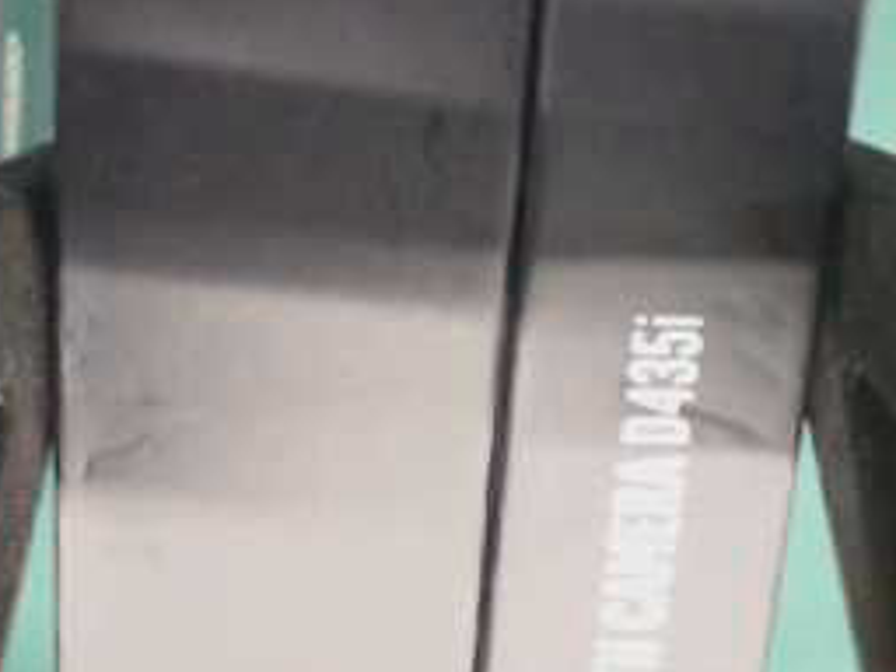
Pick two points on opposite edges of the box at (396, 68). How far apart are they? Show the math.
Real span: about 4.9 cm
Opposite edges: (61, 68), (855, 68)
Apparent span = 855 - 61 = 794 px
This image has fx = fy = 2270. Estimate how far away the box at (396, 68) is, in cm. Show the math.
Depth = focal length * real span / apparent span = 2270 * 4.9 / 794 = 14.0 cm
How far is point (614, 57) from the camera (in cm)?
14.0
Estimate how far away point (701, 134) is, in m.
0.14
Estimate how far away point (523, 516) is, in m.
0.15
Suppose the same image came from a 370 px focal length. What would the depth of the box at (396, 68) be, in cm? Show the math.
Depth = focal length * real span / apparent span = 370 * 4.9 / 794 = 2.3 cm
